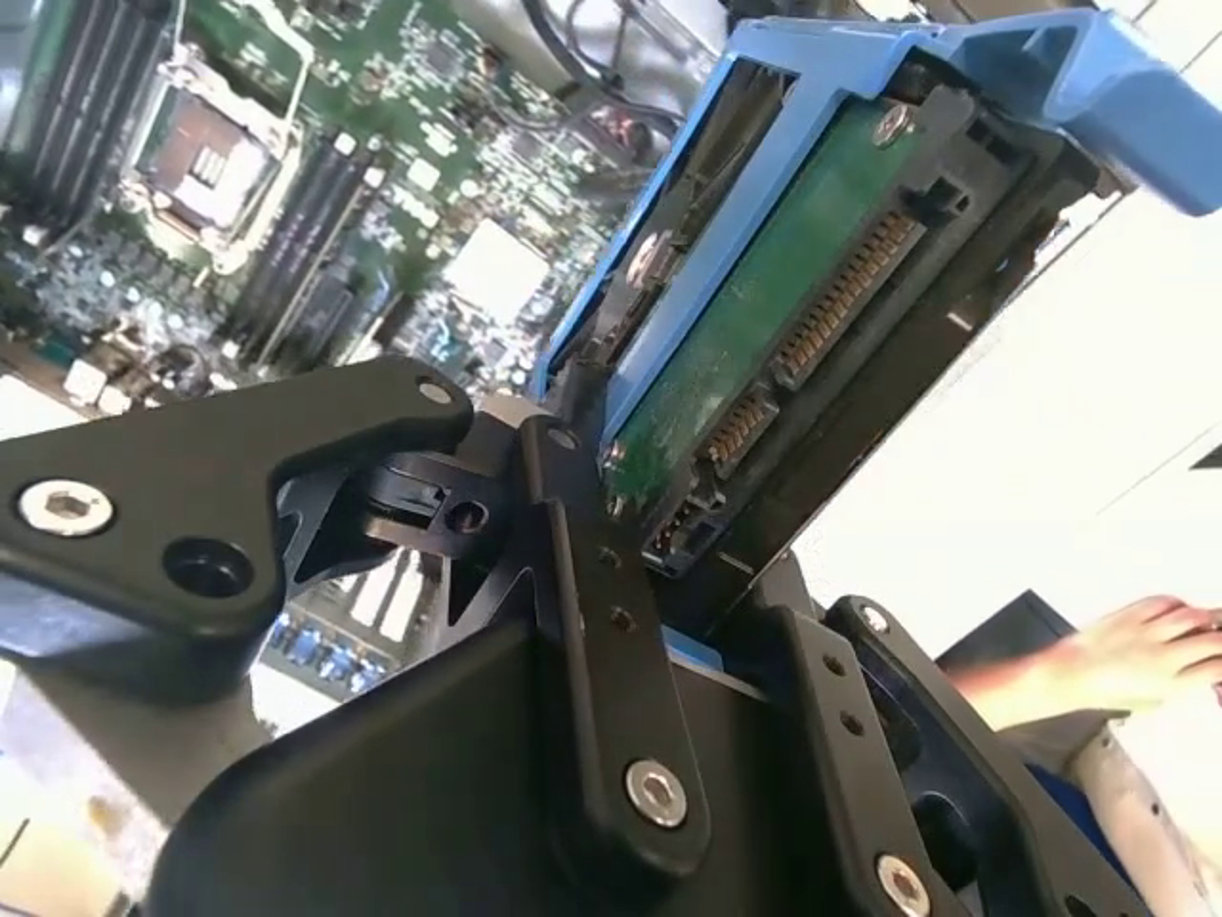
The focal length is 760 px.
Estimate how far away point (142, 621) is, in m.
0.061
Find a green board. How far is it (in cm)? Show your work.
Location: (837, 190)
Opposite edges: (625, 498), (871, 142)
Size in pixels = sqrt((871 - 625)^2 + (498 - 142)^2) = 433 px
True size: about 6.1 cm
Depth = focal length * true size / size in pixels = 760 * 6.1 / 433 = 10.7 cm
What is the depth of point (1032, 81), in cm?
8.3
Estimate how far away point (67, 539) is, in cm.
6.2
